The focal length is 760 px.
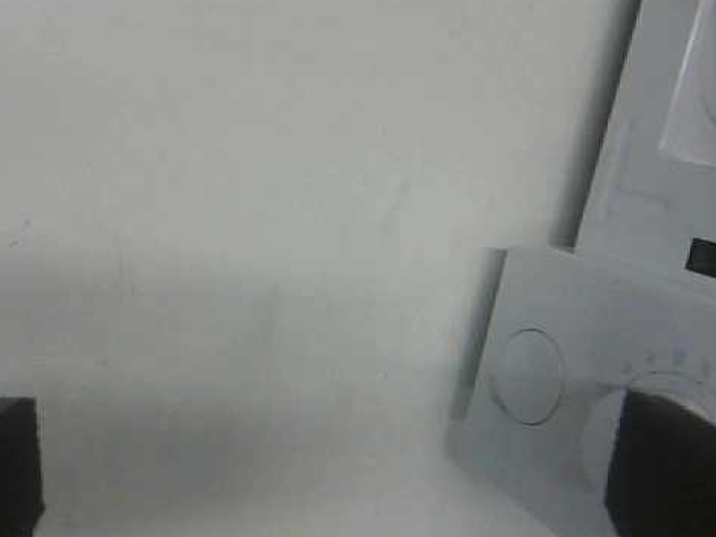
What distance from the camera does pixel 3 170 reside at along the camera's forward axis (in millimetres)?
233

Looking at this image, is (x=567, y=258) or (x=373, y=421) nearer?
(x=567, y=258)

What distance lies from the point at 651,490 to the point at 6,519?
9.1cm

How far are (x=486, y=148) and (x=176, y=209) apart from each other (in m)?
0.13

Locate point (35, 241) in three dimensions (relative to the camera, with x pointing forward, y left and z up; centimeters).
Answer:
(24.2, 10.4, 0.9)

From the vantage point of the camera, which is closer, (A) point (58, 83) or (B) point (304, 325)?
(A) point (58, 83)

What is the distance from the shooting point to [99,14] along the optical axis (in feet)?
0.77

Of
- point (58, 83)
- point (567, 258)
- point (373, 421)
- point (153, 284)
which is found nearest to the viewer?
point (58, 83)

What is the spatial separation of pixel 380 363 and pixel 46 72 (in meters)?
0.17

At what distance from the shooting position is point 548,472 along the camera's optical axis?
285 mm

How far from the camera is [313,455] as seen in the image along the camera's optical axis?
12.17 inches

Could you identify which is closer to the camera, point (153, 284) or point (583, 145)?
point (153, 284)

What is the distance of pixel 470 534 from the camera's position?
0.36m

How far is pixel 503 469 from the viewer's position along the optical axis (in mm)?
306

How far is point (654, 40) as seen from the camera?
0.984ft

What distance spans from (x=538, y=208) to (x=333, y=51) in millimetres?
117

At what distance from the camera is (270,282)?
0.28 meters

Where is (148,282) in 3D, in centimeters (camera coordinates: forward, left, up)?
(26.2, 7.3, -0.5)

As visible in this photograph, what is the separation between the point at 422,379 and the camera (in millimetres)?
325

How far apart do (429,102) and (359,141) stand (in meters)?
0.03

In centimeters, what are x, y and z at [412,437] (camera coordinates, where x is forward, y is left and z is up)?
(33.0, -2.3, -7.2)

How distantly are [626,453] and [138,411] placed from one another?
0.20 meters

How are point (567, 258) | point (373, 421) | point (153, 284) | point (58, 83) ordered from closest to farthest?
point (58, 83) → point (153, 284) → point (567, 258) → point (373, 421)
